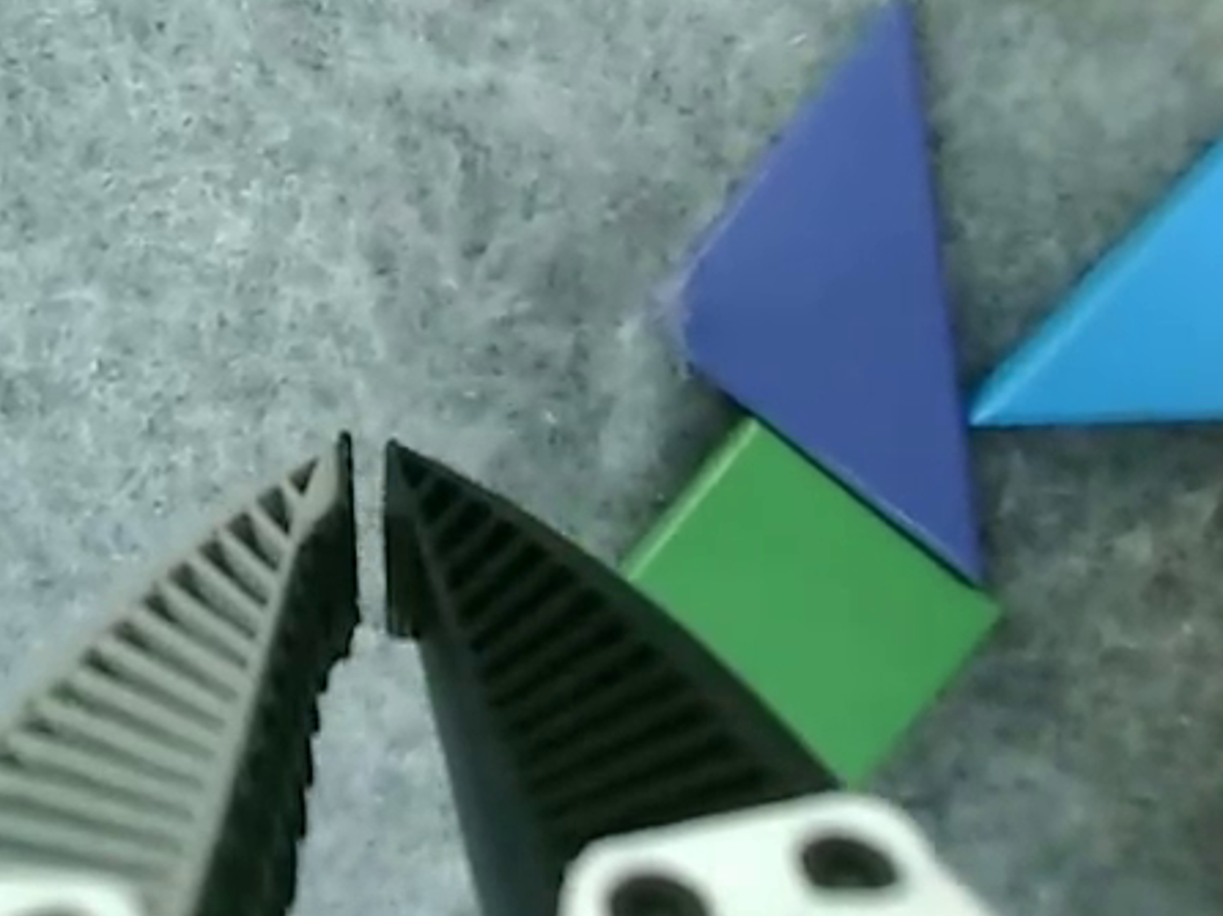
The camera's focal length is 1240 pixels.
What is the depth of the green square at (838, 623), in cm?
13.4
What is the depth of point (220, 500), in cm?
15.4
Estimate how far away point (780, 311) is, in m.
0.139
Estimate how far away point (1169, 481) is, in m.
0.144
